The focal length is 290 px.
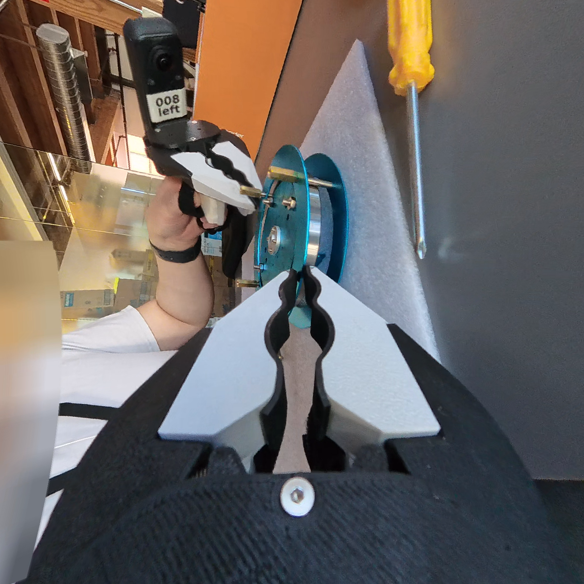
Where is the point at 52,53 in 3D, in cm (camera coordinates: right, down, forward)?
(-328.6, -327.3, 414.7)

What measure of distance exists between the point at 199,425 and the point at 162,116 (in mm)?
341

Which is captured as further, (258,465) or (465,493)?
(258,465)

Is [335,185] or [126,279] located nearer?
[335,185]

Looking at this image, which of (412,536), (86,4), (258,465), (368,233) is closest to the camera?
(412,536)

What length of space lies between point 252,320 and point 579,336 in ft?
0.291

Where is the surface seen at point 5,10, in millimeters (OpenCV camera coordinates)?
(-3904, -3848, 4158)

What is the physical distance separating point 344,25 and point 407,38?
4.54 inches

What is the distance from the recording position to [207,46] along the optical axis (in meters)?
0.301

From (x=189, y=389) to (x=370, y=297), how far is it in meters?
0.094

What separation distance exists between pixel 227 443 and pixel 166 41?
0.324 meters

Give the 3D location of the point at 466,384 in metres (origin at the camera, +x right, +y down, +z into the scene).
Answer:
(0.058, 0.030, 0.093)

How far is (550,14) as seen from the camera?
81mm

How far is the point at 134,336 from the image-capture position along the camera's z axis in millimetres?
494

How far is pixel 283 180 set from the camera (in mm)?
165

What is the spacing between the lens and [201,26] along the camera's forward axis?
89.5cm

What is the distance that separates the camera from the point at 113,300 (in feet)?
8.131

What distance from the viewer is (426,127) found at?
12.0 centimetres

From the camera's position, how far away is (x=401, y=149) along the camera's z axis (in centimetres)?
13.3

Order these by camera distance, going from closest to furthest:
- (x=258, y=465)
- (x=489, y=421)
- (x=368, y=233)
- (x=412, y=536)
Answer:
(x=412, y=536) → (x=489, y=421) → (x=368, y=233) → (x=258, y=465)

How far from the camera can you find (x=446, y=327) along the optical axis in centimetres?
10.2

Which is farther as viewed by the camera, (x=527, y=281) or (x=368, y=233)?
(x=368, y=233)

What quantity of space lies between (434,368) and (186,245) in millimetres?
372
